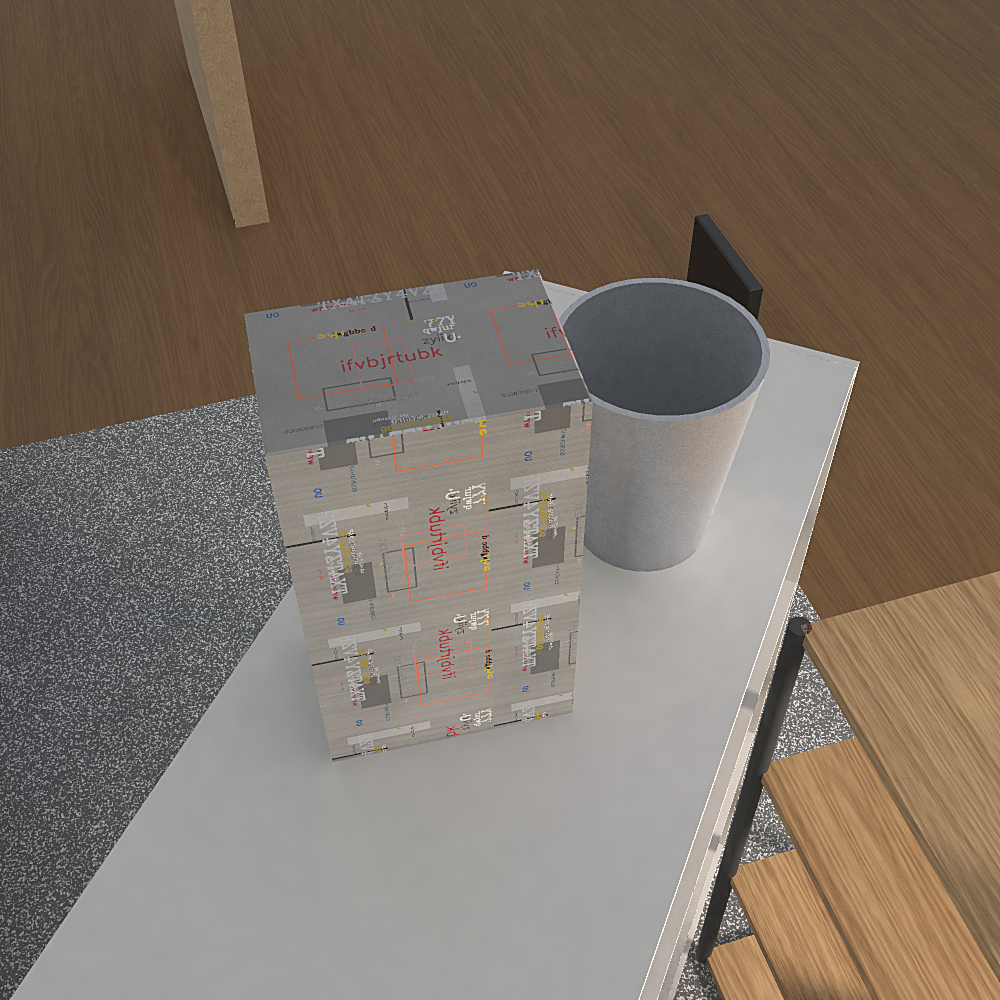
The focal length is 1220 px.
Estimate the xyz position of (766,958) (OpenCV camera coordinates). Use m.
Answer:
(0.178, 0.307, 0.815)

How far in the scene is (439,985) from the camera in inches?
16.39

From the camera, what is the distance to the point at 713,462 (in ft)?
1.575

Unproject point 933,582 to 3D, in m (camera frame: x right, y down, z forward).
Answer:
(0.802, 0.153, 2.251)

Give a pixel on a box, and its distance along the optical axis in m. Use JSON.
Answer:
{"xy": [429, 503], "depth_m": 0.376}

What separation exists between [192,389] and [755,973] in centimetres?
197.7

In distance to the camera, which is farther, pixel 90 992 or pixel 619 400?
pixel 619 400

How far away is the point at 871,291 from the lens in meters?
2.820

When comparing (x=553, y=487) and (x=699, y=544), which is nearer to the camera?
(x=553, y=487)

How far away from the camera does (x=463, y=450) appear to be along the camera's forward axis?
0.363 metres

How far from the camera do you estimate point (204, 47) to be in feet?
8.708

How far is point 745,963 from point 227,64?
2333mm

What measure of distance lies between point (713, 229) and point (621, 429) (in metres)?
2.258

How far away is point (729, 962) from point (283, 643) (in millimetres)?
598

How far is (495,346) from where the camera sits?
37.6cm

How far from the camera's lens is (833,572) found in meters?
2.269

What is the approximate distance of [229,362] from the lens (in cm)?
267.7

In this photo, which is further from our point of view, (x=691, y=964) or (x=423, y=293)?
(x=691, y=964)
